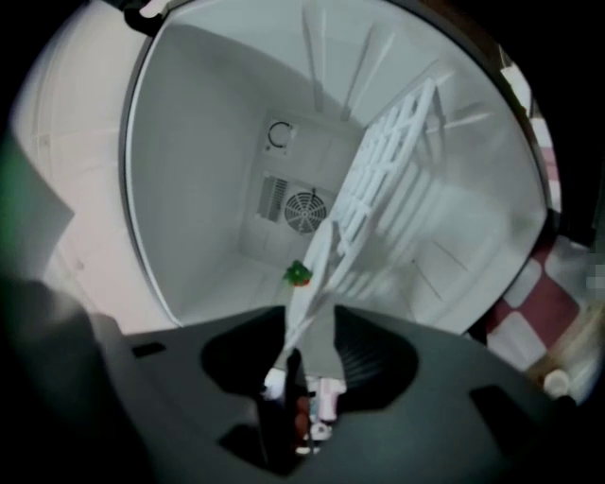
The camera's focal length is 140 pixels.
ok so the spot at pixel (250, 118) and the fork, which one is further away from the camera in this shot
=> not in frame
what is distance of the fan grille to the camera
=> about 26.4 centimeters
